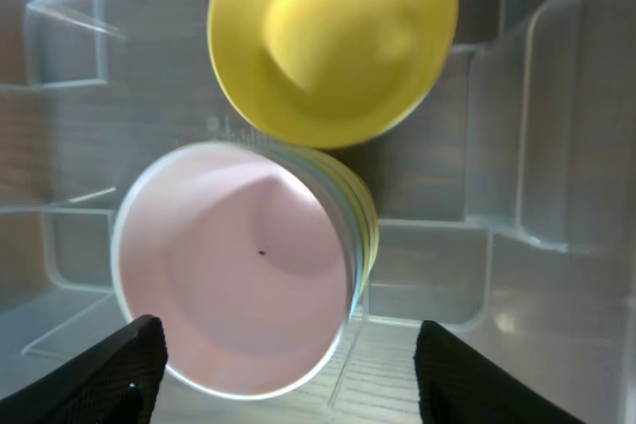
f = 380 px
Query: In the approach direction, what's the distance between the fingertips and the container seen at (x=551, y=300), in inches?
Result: 4.5 inches
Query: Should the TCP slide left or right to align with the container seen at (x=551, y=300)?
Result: right
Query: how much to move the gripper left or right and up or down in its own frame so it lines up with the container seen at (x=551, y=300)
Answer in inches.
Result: 6.3 inches right, 2.9 inches down
